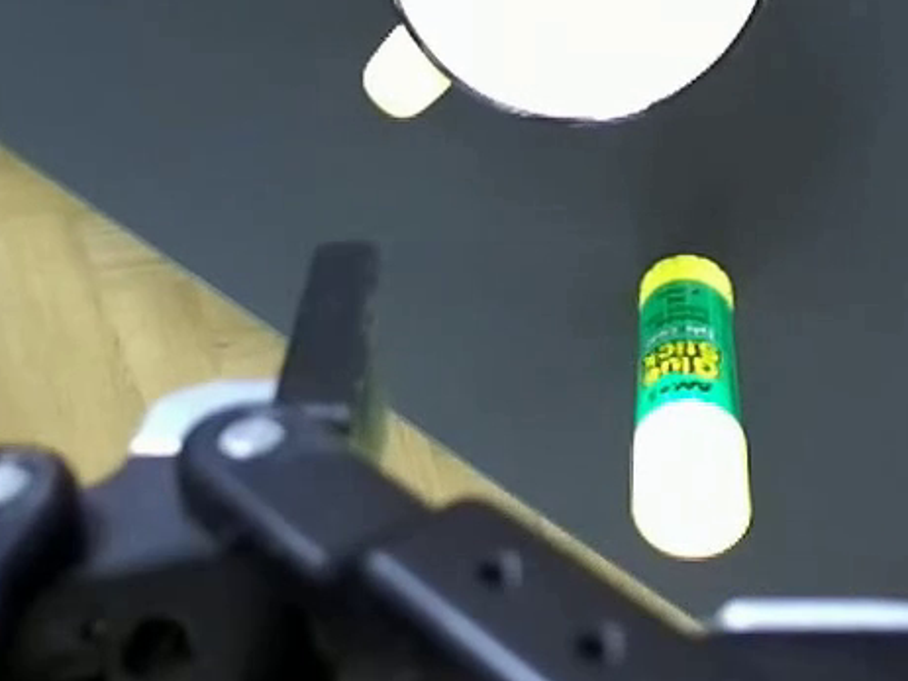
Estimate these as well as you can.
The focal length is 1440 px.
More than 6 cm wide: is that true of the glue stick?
No
